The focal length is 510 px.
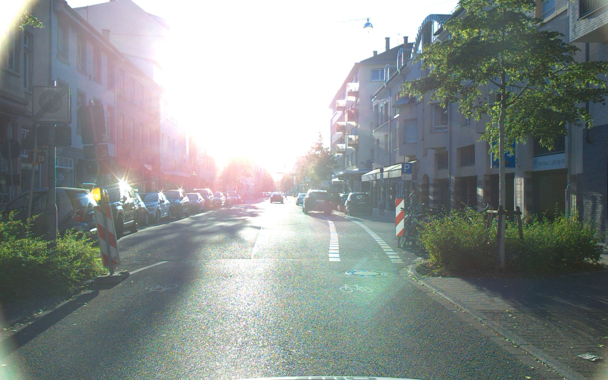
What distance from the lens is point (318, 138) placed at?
6352 cm

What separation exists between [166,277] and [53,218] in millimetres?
4155

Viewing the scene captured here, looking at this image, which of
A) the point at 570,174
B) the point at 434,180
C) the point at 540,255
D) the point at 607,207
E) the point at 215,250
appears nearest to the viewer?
the point at 540,255

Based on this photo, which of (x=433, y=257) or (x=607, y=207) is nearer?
(x=433, y=257)

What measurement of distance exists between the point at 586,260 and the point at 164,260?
29.8 ft

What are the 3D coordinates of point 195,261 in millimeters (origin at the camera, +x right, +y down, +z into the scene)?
(-2473, 1546, 11138)

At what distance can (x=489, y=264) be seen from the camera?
9.75 meters

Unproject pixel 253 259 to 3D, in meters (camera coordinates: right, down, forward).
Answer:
(-1.22, 1.54, 11.34)

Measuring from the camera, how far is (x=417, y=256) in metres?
12.3

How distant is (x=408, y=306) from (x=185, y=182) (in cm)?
5119

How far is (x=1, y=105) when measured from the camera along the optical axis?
16.6m

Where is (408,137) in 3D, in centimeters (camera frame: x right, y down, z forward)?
(715, -341, 3693)

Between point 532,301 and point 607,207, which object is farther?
point 607,207

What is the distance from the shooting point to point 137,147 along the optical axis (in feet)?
122

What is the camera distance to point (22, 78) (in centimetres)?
1806

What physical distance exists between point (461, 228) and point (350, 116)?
5227 centimetres

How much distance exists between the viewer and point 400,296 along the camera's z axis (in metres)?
7.54

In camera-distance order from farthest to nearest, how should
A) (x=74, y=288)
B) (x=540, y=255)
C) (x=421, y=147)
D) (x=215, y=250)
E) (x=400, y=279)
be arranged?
(x=421, y=147)
(x=215, y=250)
(x=540, y=255)
(x=400, y=279)
(x=74, y=288)

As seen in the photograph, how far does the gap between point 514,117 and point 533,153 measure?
11.0 meters

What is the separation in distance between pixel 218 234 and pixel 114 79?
18655mm

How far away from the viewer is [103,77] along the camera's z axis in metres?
30.1

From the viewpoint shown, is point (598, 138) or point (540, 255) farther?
point (598, 138)

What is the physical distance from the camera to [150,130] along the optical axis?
136 ft
